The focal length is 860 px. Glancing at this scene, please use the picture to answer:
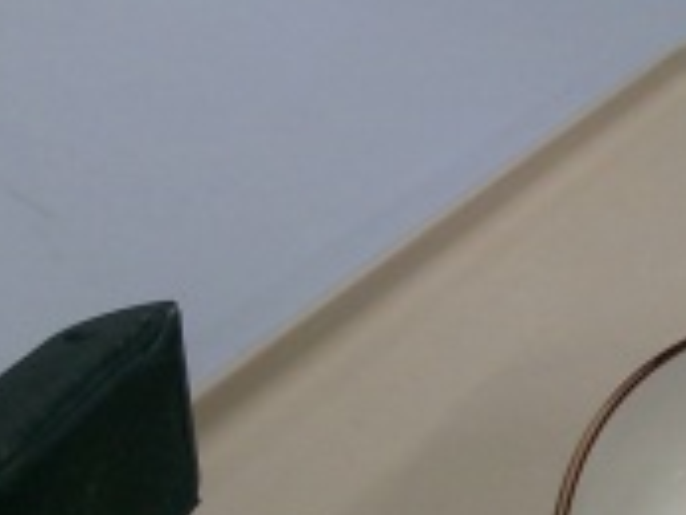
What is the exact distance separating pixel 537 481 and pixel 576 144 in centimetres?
12.5

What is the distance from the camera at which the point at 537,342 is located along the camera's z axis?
0.231 meters

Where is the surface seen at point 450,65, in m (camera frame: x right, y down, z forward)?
(0.041, -0.072, 0.323)

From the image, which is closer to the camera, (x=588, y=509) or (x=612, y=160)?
(x=588, y=509)

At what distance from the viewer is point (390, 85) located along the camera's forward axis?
0.316 m

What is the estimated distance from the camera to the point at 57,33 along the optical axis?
0.340 metres

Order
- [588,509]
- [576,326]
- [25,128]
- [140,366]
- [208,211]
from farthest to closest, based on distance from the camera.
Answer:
[25,128]
[208,211]
[576,326]
[588,509]
[140,366]

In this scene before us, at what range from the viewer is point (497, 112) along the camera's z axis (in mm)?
304

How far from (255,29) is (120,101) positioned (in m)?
0.060

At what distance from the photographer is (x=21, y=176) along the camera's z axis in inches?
11.33

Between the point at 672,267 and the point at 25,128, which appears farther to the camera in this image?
the point at 25,128

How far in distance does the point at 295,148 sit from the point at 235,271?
0.056 m

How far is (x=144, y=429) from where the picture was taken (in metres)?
0.084

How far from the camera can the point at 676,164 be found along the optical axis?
0.280m

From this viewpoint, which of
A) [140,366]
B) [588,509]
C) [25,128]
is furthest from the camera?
[25,128]

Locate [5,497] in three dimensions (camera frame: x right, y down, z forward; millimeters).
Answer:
(-23, 17, 66)

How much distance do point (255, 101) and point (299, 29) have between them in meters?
0.046

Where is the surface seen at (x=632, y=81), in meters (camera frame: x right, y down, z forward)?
(0.102, -0.063, 0.294)

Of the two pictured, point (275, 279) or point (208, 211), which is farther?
point (208, 211)

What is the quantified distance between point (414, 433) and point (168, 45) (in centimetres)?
18.8

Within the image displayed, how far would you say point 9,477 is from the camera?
2.62 inches

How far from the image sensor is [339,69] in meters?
0.323

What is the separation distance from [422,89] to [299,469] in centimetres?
15.8
